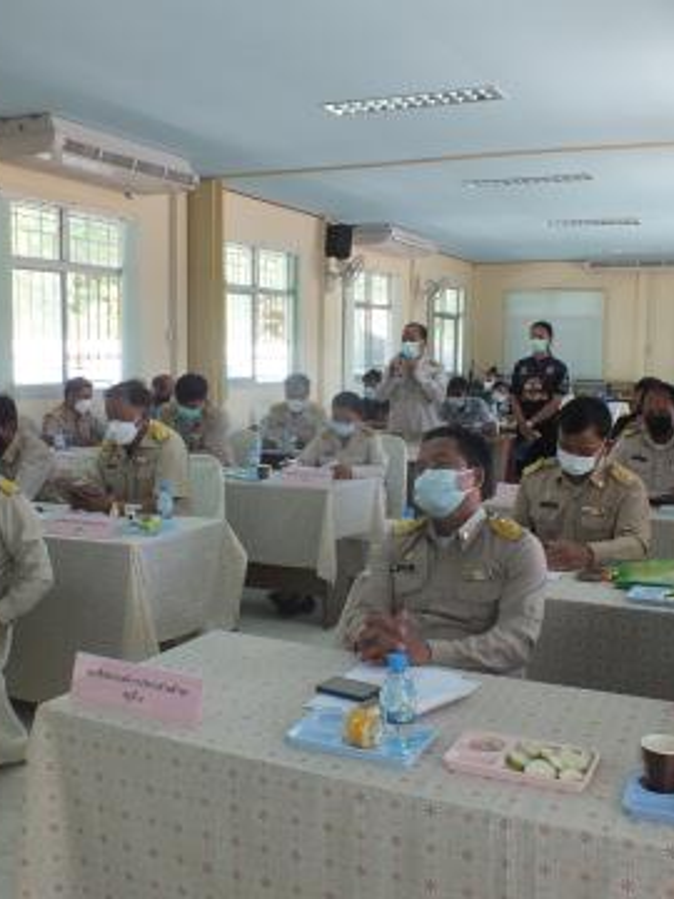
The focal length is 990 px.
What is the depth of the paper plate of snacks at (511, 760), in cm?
156.2
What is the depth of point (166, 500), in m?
3.857
